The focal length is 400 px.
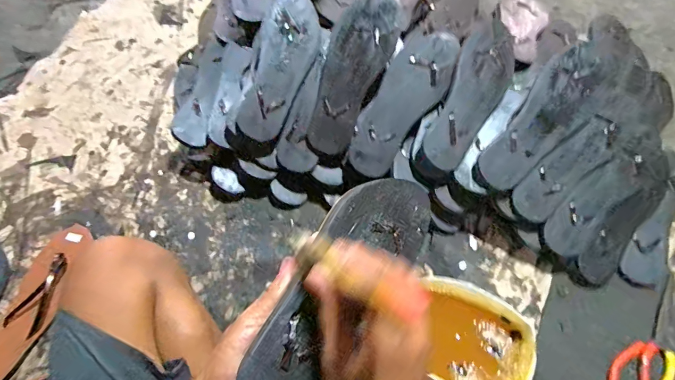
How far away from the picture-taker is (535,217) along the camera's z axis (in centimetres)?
61.3

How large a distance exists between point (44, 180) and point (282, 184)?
1.448 feet

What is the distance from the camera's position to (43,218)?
692 mm

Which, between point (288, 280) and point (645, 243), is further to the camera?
point (645, 243)

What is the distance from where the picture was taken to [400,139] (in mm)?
640

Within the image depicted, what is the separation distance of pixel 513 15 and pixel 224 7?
54.7 cm

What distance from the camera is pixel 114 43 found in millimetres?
896

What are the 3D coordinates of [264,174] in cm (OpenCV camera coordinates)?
(-12.6, -2.6, 68.4)

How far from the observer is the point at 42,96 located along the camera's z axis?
812 millimetres

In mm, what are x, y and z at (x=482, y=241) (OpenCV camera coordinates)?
(245, 88, 675)

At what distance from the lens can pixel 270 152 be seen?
0.667 m

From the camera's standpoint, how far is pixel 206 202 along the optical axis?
0.713m

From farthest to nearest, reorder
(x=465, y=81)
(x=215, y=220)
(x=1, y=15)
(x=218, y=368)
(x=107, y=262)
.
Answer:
(x=1, y=15), (x=215, y=220), (x=465, y=81), (x=107, y=262), (x=218, y=368)

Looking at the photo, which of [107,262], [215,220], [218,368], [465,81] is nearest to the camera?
[218,368]

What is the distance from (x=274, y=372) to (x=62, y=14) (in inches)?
40.60

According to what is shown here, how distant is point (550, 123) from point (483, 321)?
1.002 feet

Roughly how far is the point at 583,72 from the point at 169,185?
2.294 feet

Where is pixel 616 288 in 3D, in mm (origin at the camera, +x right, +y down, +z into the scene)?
(447, 158, 641)

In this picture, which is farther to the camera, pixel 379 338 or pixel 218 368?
pixel 218 368

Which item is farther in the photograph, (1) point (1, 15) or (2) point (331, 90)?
(1) point (1, 15)

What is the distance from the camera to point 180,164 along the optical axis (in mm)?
745

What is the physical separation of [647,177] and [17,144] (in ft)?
3.620

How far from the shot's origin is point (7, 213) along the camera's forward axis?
2.288ft
